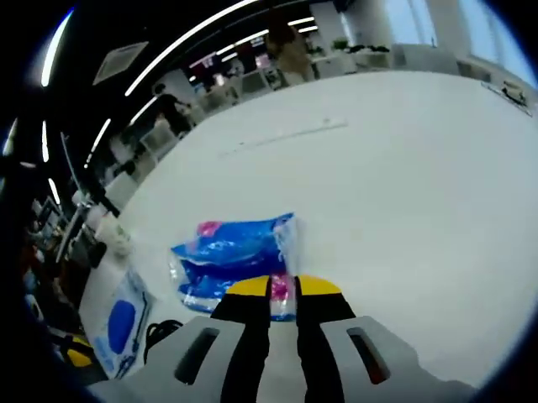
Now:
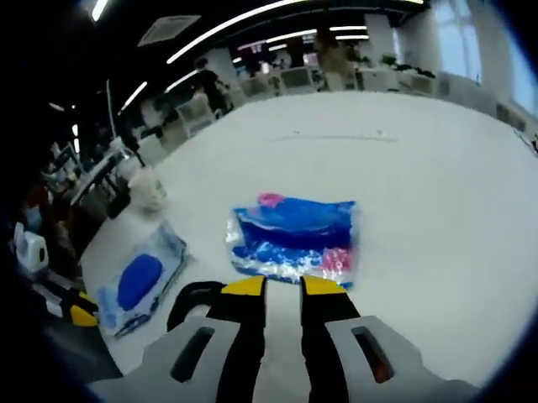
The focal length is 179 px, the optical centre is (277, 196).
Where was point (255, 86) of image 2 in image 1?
[213, 100]
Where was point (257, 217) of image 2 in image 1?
[192, 253]
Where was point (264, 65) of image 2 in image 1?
[218, 77]
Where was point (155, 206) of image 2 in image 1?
[122, 252]
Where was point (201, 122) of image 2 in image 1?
[166, 149]
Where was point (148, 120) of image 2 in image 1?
[118, 156]
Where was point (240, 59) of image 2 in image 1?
[195, 76]
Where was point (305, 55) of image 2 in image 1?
[257, 59]
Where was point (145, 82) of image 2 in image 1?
[109, 119]
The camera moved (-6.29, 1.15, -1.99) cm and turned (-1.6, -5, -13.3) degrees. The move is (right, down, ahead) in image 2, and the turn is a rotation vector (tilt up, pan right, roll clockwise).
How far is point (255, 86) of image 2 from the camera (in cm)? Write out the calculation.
In image 1: (213, 100)
Lens distortion: too large to triangulate
Estimated depth ≈ 235.1 cm
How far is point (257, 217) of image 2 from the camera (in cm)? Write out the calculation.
In image 1: (192, 253)
Lens distortion: too large to triangulate
Estimated depth ≈ 19.3 cm
